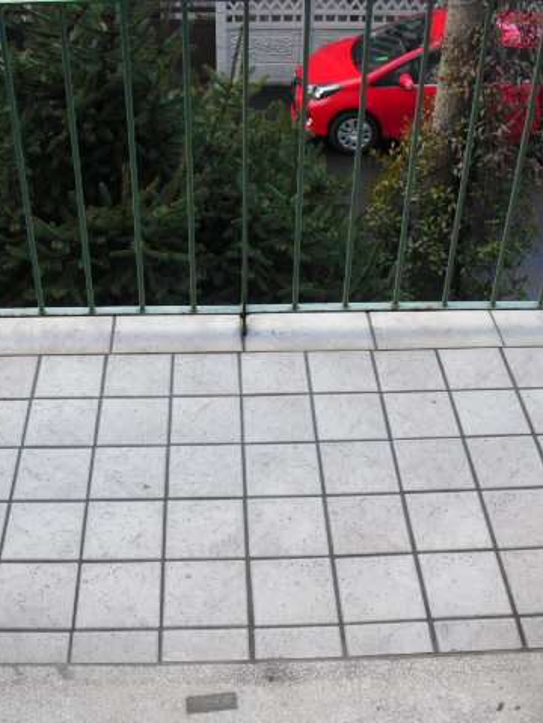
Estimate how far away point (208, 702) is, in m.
1.797
